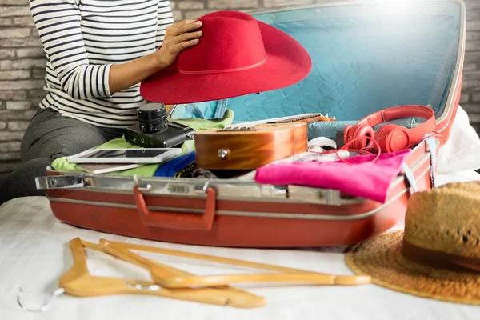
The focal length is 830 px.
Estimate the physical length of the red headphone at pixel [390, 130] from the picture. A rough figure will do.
0.2 meters
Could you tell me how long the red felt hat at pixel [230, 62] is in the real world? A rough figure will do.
0.3 meters
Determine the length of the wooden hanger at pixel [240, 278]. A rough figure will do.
0.4 meters
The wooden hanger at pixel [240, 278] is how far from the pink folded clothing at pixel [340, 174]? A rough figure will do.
0.2 meters
